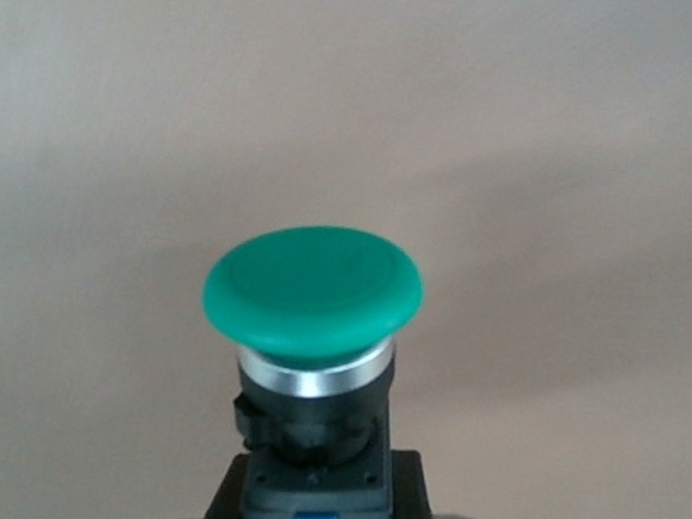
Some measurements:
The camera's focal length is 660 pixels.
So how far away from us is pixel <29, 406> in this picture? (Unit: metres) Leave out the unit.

0.222

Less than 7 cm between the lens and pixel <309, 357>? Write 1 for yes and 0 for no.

0

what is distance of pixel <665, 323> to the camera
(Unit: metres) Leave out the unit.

0.209

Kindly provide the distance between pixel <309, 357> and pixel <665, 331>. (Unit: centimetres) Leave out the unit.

14.6

